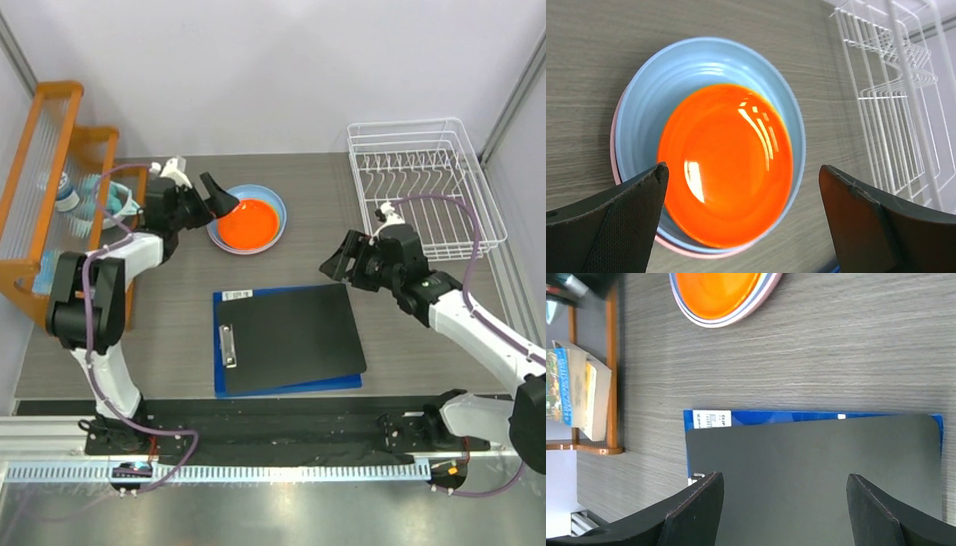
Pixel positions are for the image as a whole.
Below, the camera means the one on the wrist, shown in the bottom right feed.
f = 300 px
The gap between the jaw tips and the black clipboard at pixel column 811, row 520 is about 0.157 meters.
